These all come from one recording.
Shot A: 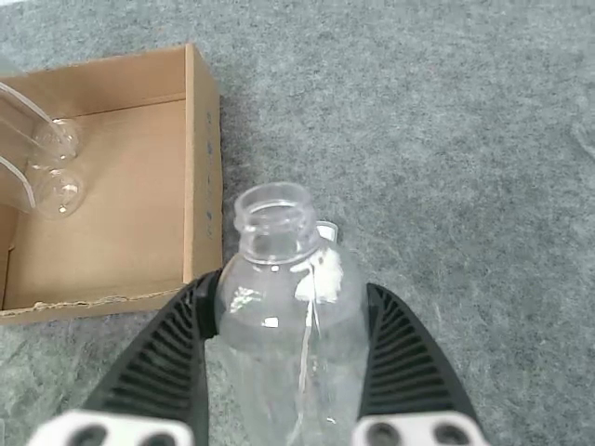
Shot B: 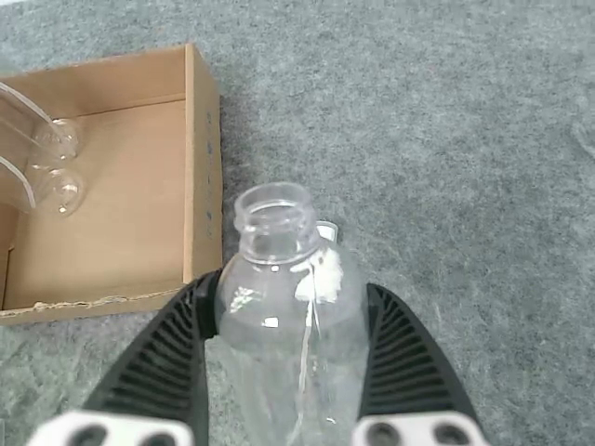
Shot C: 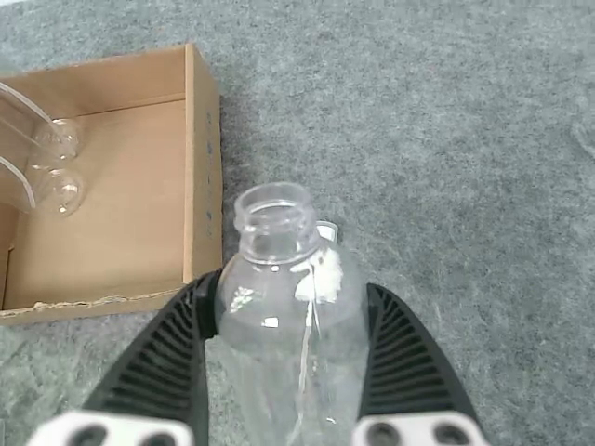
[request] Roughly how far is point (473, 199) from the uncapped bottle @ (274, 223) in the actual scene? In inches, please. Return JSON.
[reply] {"estimate_in": 7.6}
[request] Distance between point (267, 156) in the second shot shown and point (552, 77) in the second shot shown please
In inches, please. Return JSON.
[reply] {"estimate_in": 8.2}
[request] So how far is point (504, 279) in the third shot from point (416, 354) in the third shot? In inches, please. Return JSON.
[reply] {"estimate_in": 7.0}
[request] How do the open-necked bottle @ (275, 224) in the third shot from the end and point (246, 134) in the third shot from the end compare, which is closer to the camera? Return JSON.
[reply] {"estimate": "open-necked bottle @ (275, 224) in the third shot from the end"}
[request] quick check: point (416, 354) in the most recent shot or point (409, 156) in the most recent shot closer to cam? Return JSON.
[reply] {"estimate": "point (416, 354) in the most recent shot"}
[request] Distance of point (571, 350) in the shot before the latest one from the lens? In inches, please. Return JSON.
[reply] {"estimate_in": 9.1}
